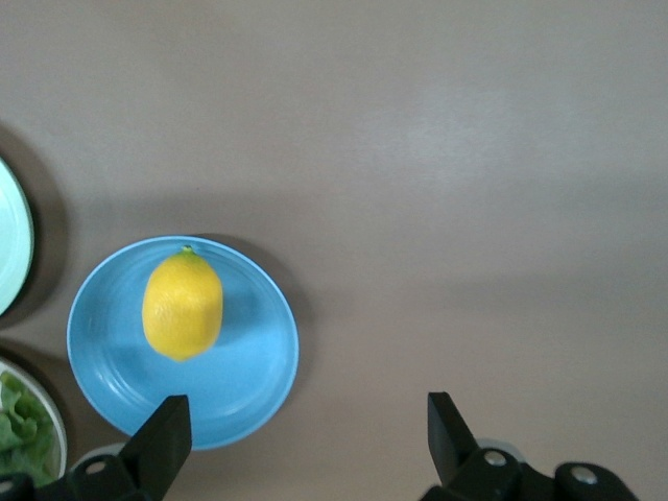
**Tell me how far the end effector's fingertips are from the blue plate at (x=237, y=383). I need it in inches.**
9.0

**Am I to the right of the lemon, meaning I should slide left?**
Yes

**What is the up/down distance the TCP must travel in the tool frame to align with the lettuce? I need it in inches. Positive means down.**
+4.5

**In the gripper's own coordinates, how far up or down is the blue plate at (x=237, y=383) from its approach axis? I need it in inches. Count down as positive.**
+3.3

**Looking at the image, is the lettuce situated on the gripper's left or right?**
left

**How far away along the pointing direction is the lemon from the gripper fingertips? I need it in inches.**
5.6

